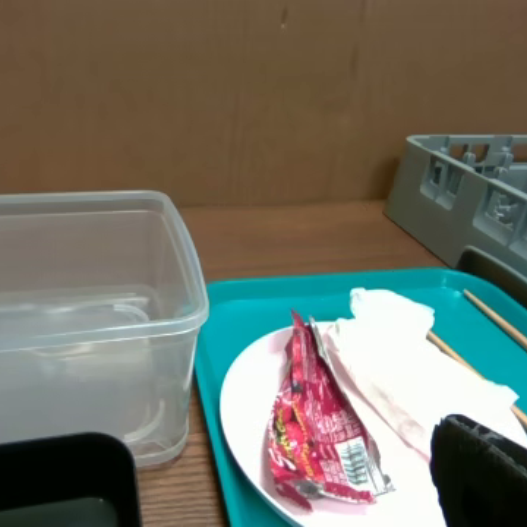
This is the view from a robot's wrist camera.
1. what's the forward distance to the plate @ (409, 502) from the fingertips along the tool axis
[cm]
approximately 10.6 cm
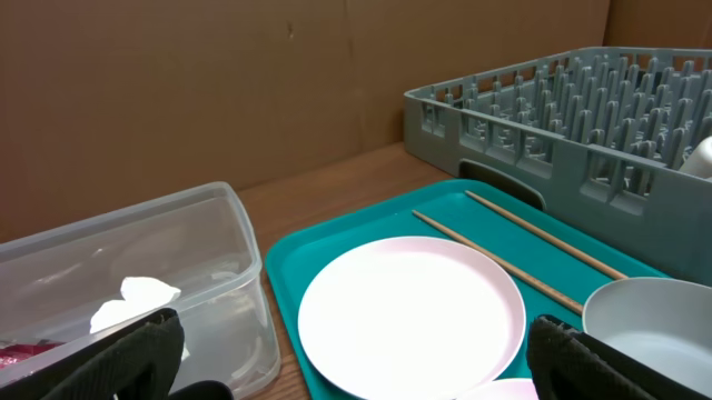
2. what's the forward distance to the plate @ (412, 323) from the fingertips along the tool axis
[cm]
approximately 15.9 cm
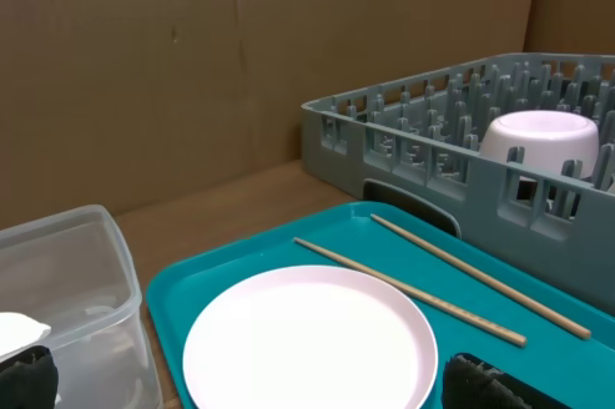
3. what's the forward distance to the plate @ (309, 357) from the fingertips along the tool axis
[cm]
approximately 16.6 cm
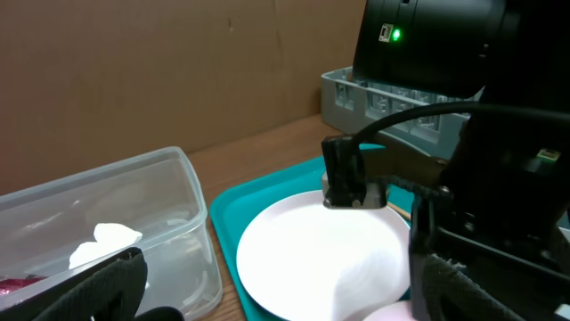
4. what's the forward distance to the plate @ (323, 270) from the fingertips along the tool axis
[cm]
approximately 14.6 cm
